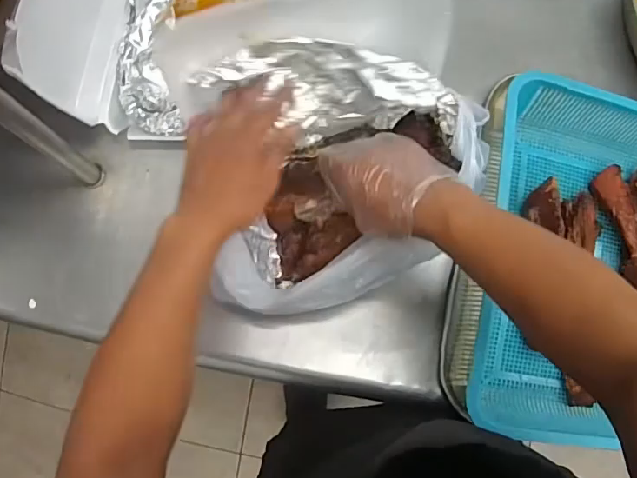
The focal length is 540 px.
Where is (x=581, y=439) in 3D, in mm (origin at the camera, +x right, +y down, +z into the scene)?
(273, 201, 475)

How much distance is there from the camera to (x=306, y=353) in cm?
61.5

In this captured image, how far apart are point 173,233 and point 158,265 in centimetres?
3.1

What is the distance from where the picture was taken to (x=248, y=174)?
1.555ft

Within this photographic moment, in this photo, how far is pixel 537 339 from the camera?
37.5cm

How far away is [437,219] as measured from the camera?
424 millimetres

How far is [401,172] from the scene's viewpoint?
465mm

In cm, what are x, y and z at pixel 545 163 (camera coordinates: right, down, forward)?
(28.4, -10.1, 62.8)

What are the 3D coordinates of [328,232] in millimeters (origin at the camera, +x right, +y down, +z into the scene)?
(11, -7, 567)

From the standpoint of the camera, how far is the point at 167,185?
0.639 meters

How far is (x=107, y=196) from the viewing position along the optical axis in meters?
0.640

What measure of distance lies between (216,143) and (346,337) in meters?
0.274

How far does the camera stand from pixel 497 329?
505mm

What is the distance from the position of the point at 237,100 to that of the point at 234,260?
169 mm

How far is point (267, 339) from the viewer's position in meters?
0.619
